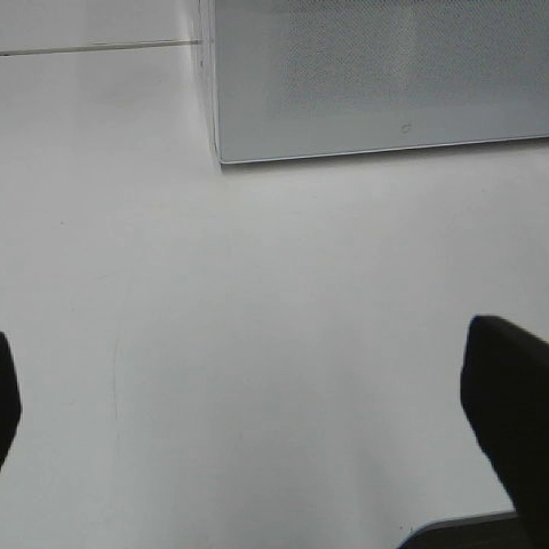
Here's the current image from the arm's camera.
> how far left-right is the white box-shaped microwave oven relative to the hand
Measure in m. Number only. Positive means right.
0.064
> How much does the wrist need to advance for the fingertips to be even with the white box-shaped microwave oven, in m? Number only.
0.393
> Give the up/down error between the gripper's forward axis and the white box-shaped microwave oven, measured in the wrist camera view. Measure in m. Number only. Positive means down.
-0.039
